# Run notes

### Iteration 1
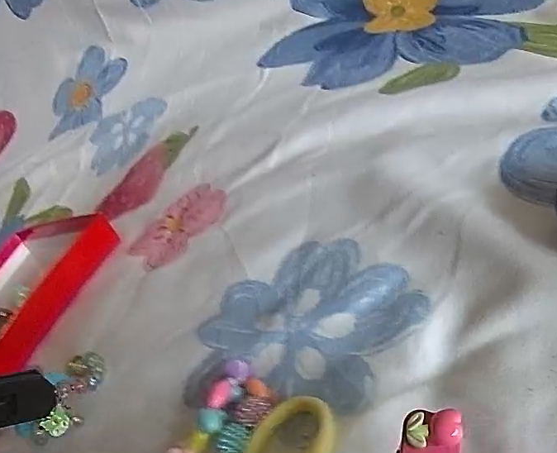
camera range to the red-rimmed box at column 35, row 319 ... 12.8 in.

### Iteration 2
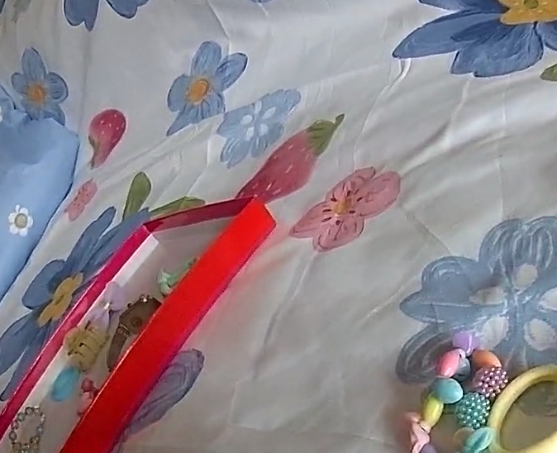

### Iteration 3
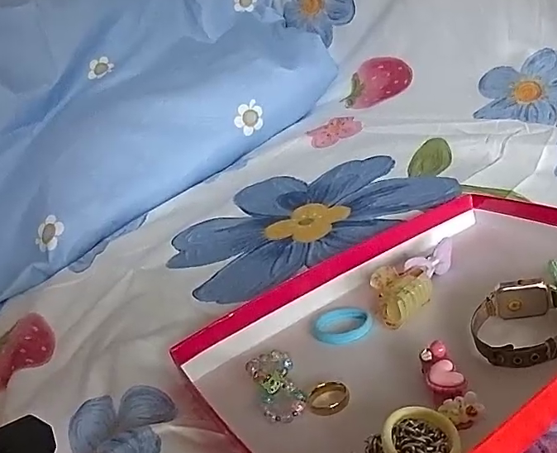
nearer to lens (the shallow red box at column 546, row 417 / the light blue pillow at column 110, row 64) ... The shallow red box.
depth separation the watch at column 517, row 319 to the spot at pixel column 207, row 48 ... 21.8 in.
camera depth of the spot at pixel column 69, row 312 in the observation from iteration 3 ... 19.4 in.
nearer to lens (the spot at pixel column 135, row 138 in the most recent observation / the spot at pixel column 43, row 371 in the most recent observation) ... The spot at pixel column 43, row 371 in the most recent observation.
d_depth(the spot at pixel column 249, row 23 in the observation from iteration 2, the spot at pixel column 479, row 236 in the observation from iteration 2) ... 15.4 in.
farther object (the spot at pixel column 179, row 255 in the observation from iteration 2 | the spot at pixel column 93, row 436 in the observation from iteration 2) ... The spot at pixel column 179, row 255 in the observation from iteration 2.
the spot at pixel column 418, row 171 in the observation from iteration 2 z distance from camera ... 12.2 in.
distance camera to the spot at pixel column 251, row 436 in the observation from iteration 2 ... 8.5 in.
